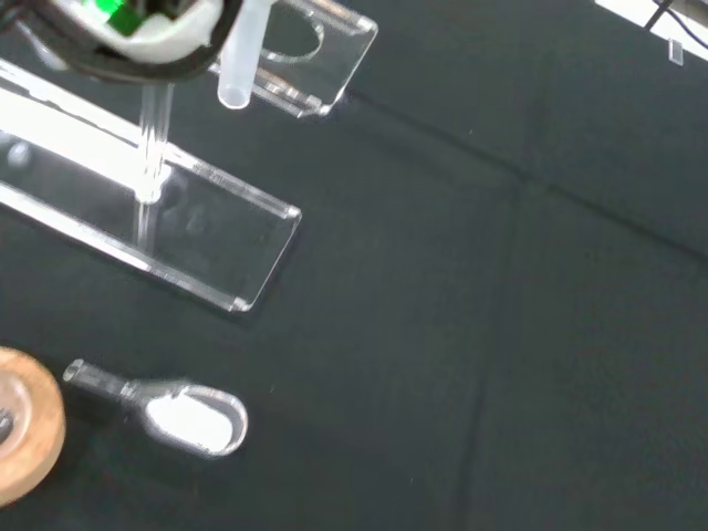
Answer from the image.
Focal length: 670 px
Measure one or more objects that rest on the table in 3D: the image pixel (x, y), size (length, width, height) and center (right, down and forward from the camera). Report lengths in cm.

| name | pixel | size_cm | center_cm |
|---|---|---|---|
| clear plastic spoon | [205, 422] | [10.5, 3.2, 2.4] | [-11.4, 8.2, 38.8] |

